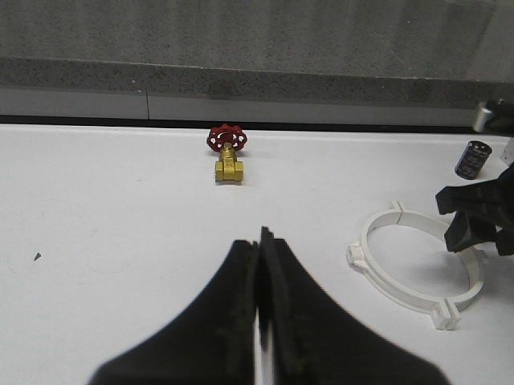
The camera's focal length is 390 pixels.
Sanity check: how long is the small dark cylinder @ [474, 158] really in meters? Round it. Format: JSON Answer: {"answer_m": 0.05}
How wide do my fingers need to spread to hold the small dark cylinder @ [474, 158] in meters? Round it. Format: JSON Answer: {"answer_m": 0.03}
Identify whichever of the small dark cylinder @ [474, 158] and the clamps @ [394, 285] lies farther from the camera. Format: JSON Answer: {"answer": "small dark cylinder"}
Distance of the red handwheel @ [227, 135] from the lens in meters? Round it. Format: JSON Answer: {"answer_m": 0.51}
